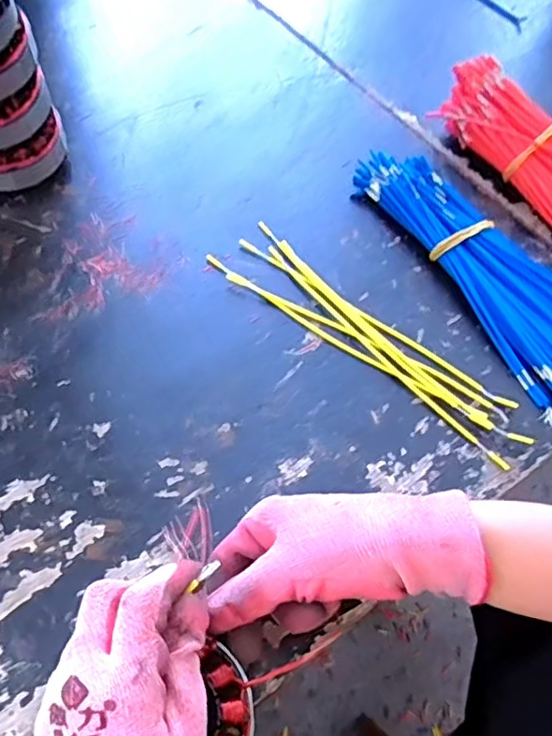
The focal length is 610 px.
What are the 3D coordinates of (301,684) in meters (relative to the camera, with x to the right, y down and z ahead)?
(0.037, 0.449, 0.801)

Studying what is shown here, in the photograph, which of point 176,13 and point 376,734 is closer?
point 176,13

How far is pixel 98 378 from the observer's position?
41.1cm

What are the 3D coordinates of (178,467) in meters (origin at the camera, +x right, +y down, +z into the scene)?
(-0.063, 0.065, 0.379)

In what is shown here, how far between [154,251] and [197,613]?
0.955ft

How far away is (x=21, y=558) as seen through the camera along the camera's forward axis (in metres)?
0.34

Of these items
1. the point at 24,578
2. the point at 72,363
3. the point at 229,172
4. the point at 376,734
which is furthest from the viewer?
the point at 376,734

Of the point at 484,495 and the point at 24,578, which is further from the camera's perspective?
the point at 484,495

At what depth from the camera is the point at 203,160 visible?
52.1cm

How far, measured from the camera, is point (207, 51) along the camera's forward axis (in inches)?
22.84

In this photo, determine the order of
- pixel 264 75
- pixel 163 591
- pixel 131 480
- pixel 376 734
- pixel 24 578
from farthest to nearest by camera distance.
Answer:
pixel 376 734, pixel 264 75, pixel 131 480, pixel 24 578, pixel 163 591

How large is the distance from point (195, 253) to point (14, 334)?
5.65 inches

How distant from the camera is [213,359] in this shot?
1.395ft

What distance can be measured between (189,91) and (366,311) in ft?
0.86

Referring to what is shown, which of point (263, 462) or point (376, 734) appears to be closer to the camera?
point (263, 462)

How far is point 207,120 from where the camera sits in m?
0.54

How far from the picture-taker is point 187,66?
1.876 ft

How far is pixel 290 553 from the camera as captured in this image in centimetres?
27.7

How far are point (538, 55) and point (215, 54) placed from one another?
295 millimetres

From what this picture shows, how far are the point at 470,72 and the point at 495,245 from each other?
0.492 feet

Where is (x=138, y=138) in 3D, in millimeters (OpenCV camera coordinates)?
(-115, -184, 532)

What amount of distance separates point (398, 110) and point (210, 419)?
324 mm

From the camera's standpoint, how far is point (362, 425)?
0.40 metres
